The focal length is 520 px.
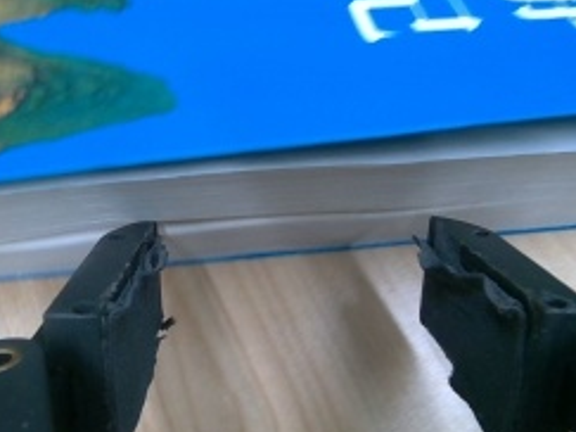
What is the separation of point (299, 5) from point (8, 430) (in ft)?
0.314

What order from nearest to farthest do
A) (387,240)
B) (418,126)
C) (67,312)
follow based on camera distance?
1. (67,312)
2. (418,126)
3. (387,240)

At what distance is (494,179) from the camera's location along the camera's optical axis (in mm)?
99

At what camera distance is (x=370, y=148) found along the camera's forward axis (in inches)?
3.83

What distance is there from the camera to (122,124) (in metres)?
0.092

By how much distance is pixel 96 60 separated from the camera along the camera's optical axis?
0.329 feet

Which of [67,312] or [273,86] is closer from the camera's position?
[67,312]

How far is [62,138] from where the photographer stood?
0.090 metres

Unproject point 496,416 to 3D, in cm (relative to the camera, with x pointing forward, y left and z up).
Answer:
(7.6, -3.0, -2.9)

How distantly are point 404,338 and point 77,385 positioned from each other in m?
0.074

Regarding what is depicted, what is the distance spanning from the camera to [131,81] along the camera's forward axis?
9.7 cm

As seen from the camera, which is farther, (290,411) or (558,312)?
(290,411)

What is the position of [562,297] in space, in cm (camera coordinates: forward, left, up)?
(7.0, -3.6, -1.1)

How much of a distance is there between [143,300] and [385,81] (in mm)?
59

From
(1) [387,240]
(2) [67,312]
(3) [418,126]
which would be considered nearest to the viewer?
(2) [67,312]

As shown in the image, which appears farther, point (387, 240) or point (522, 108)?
point (387, 240)

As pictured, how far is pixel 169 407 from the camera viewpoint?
104 millimetres

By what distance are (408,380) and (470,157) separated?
0.159 ft

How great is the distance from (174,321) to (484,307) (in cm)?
6.4

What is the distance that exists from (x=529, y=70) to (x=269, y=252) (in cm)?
6.5

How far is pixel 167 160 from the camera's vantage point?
8.9 cm

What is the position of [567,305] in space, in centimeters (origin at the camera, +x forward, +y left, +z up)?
(6.9, -3.6, -1.1)

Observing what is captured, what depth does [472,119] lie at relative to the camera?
0.308ft
